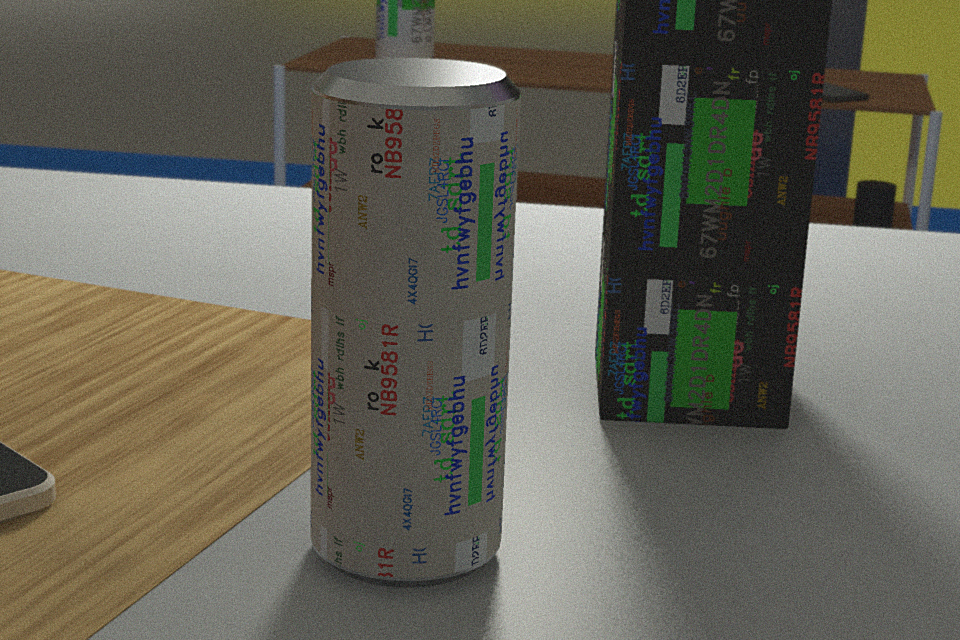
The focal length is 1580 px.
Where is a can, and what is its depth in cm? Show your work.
Pixel: (411, 315)
Opposite edges: (411, 587), (416, 58)
Size in pixels = sqrt((416 - 411)^2 + (587 - 58)^2) = 529 px
Actual size ≈ 13.9 cm
Depth = focal length * actual size / size in pixels = 1580 * 13.9 / 529 = 41.5 cm
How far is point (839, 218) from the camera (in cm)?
223.4
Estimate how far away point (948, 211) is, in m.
4.771
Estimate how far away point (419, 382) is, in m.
0.400
